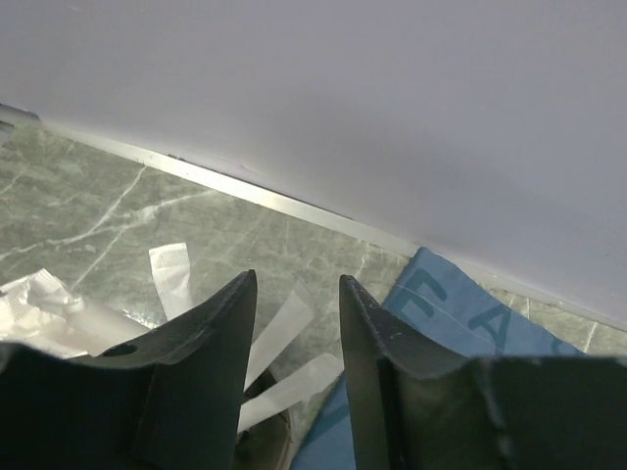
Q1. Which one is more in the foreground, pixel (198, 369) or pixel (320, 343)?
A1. Pixel (198, 369).

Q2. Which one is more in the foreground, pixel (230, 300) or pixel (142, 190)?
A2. Pixel (230, 300).

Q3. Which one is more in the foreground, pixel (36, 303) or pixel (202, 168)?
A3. Pixel (36, 303).

